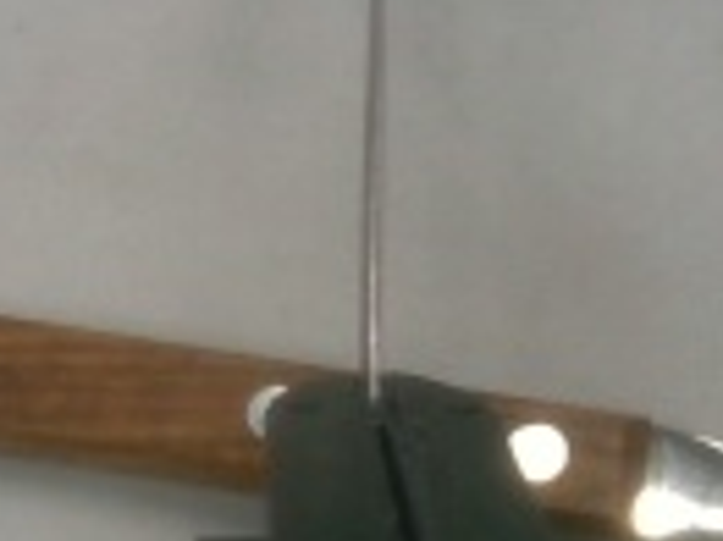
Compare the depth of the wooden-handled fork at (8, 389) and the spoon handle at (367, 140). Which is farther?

spoon handle

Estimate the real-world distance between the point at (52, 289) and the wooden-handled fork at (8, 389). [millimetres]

20

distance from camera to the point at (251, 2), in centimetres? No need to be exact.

17

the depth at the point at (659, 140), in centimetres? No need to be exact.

15

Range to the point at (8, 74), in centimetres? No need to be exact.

16

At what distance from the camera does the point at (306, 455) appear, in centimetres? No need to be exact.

9

